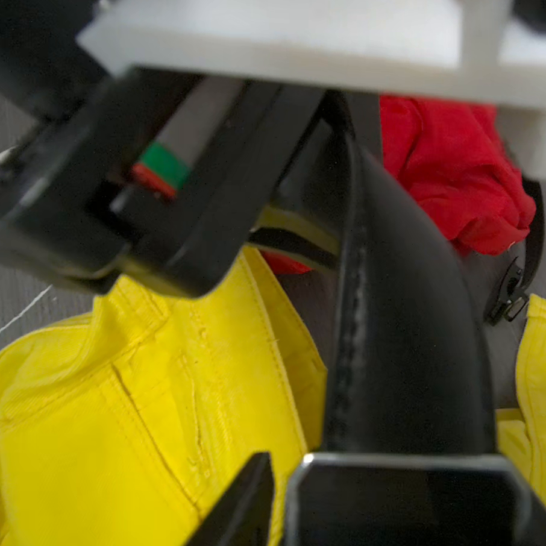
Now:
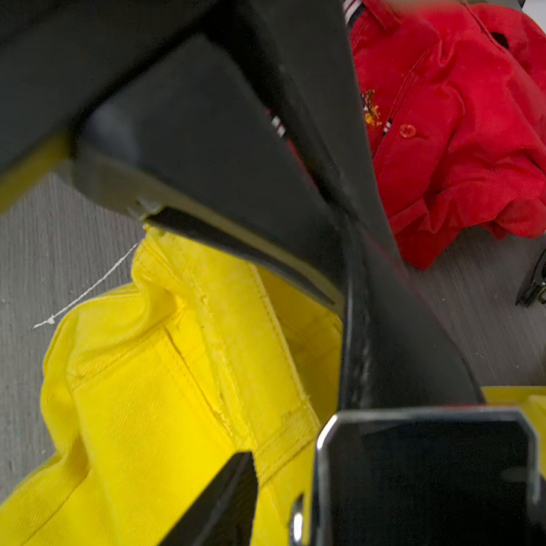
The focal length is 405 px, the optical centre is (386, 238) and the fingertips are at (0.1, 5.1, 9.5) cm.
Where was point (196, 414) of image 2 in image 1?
[143, 466]
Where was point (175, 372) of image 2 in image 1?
[121, 417]
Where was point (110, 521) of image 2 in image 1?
out of view
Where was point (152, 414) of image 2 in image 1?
[90, 465]
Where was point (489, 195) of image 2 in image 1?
[450, 212]
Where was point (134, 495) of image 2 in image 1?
out of view
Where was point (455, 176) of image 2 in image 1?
[414, 193]
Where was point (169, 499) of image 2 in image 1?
out of view
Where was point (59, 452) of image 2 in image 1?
out of view
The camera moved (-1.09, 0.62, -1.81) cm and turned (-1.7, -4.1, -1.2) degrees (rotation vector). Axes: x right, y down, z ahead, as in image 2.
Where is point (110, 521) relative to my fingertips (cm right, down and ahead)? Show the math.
Same point in image 1: out of view, so can't triangulate
Estimated depth ≈ 22.2 cm
Right of the camera ≈ -15.1 cm
Down from the camera ≈ 14.5 cm
Offset = (right, down, depth) - fingertips = (-15.1, 14.5, 22.2) - (0.1, 5.1, 9.5) = (-15.2, 9.4, 12.7) cm
Is that point where the fingertips would close? no
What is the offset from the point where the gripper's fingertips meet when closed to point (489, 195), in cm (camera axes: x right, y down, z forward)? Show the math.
Same point in image 1: (450, 212)
Lens distortion: small
With the camera's turn undone = (450, 212) rotated by (1.7, 4.1, 1.2) degrees = (481, 201)
Parallax in x = 481 - 489 = -8 px, too small to triangulate
Estimated depth ≈ 33.7 cm
Right of the camera ≈ 8.5 cm
Down from the camera ≈ -3.3 cm
Offset = (right, down, depth) - fingertips = (8.5, -3.3, 33.7) - (0.1, 5.1, 9.5) = (8.4, -8.4, 24.2) cm
Is that point where the fingertips would close? no
